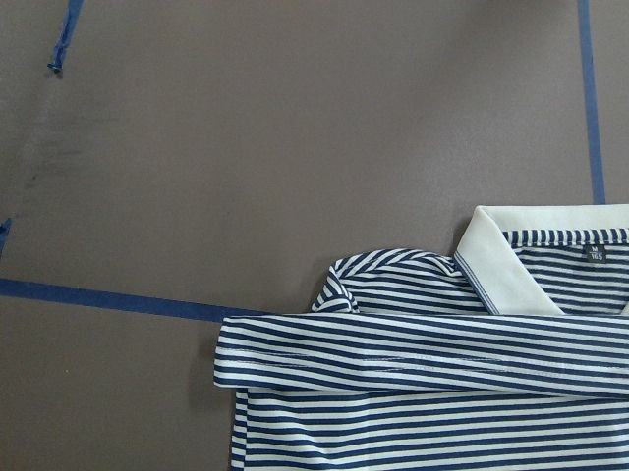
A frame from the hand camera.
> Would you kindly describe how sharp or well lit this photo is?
The photo is reasonably clear, with soft, somewhat dim lighting.
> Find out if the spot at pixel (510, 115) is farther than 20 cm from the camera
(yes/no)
Yes.
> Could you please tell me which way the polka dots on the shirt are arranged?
The shirt actually has stripes rather than polka dots.
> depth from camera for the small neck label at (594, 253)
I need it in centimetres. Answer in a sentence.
The small neck label at (594, 253) lies at roughly 31.1 cm from the camera.
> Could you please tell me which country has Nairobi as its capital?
Nairobi is the capital of Kenya.
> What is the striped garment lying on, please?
On a flat, brownish-grey surface
